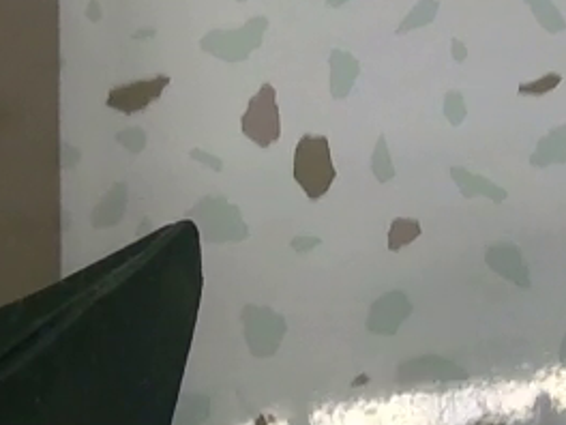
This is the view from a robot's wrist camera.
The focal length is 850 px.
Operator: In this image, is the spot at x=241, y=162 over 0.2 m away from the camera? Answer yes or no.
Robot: Yes.
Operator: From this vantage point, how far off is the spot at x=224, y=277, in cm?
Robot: 24.8 cm.
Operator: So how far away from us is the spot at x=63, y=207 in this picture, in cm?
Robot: Its depth is about 26.3 cm.
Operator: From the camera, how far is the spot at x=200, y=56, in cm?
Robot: Its depth is about 27.5 cm.
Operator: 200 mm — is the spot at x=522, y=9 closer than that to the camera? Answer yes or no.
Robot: No.
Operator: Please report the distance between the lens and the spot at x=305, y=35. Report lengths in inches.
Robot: Its depth is about 10.7 in.
